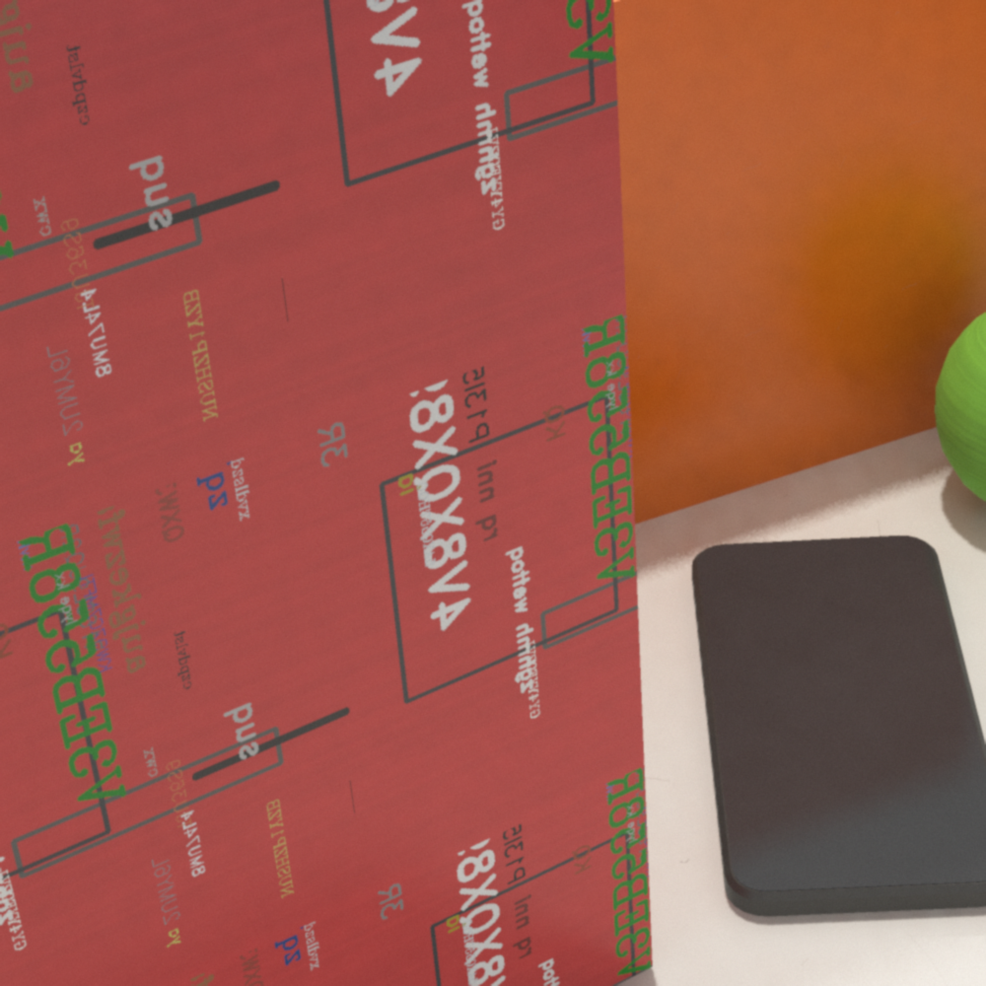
Q1. What is the distance between the camera and point x=1, y=281 (mm)? Reply in plain English.
A1. Looks like 385 mm.

Q2. distance point x=476, y=403 and the phone at x=840, y=728
Answer in mm. Reply in plain English.
A2. approx 209 mm

Q3. What distance separates the phone at x=840, y=728 from the camera (mm)? Reply in plain English.
A3. The phone at x=840, y=728 sits about 621 mm away.

Q4. How much distance separates the camera from point x=631, y=191 (mm)? Reply in plain English.
A4. Close to 654 mm.

Q5. For this image, is the camera closer to point x=102, y=722 or not, when compared with point x=952, y=257?
A5. yes

